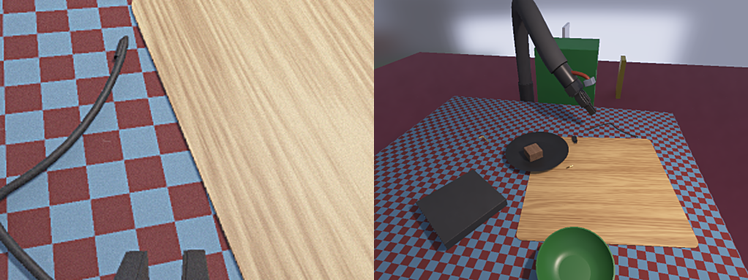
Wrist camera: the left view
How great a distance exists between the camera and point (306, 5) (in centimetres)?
31.0

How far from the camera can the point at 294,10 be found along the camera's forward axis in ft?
1.002

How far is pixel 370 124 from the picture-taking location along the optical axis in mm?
252

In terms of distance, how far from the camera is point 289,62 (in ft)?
0.905
